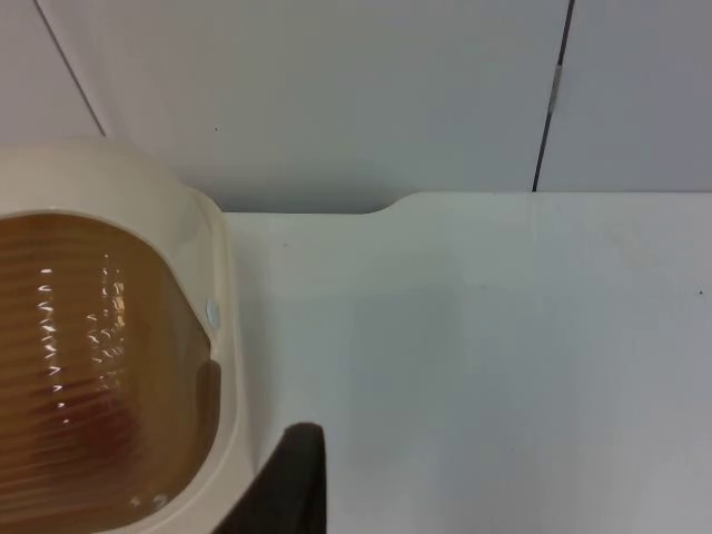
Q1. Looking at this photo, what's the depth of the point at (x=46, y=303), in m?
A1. about 0.339m

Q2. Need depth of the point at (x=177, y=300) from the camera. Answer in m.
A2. about 0.381m

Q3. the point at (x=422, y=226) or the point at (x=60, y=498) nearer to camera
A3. the point at (x=60, y=498)

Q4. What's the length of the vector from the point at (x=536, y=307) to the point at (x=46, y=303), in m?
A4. about 0.389m

